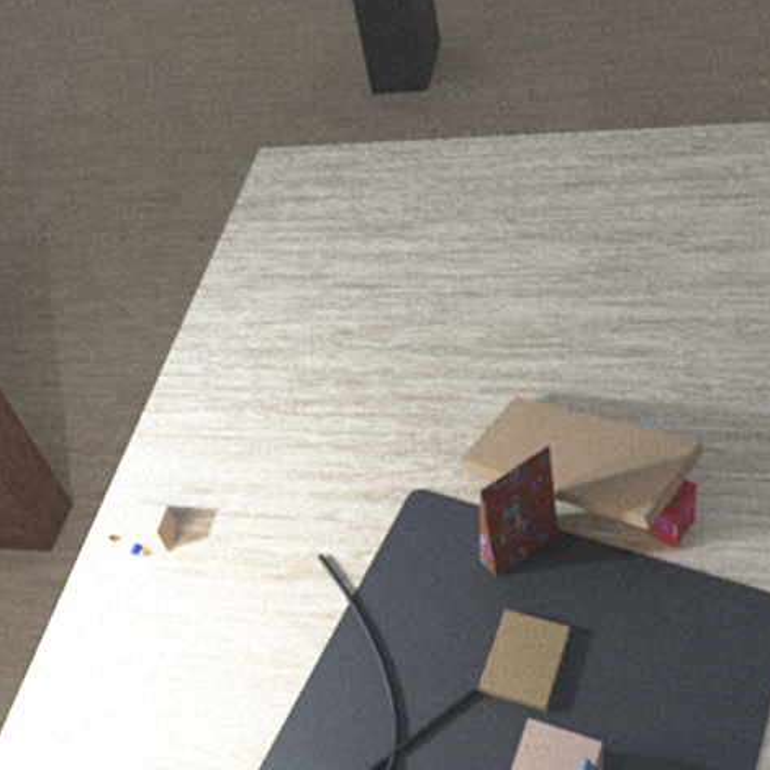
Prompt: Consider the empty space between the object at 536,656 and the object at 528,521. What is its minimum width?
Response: about 4.7 cm

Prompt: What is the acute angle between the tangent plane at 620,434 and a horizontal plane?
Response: about 16°

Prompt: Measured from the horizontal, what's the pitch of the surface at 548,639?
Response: about 0°

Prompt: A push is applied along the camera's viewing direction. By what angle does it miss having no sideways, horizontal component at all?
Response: about 44°

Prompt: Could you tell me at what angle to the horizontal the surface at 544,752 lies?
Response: about 0°

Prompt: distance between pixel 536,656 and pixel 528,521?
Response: about 14.0 cm

